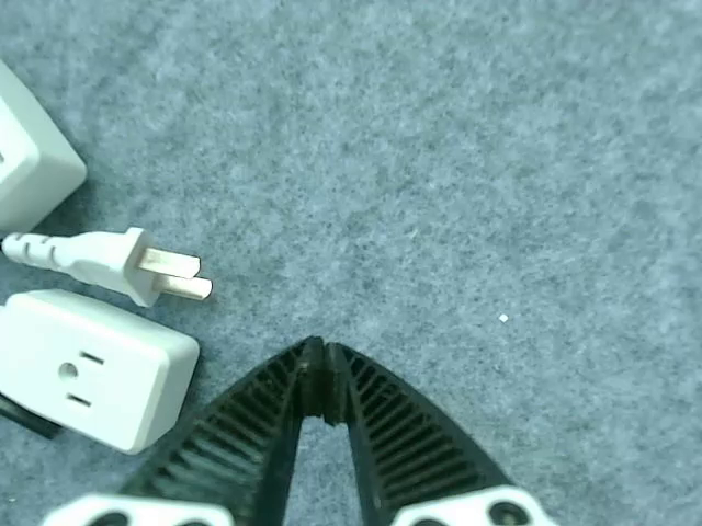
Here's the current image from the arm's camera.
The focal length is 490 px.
Looking through the camera, the plug at [120, 269] is about 12.9cm away.
The real-world distance between the plug at [120, 269] and the point at [26, 152] is approximately 4.0cm.
A straight line from the point at [552, 134] to the point at [111, 212] would be 13.1cm long.
The distance from the camera to the point at [111, 212] is 15.1cm.
The depth of the point at [552, 134] is 13.5cm.
The z-distance from the camera to the point at [270, 256] is 14.6cm.
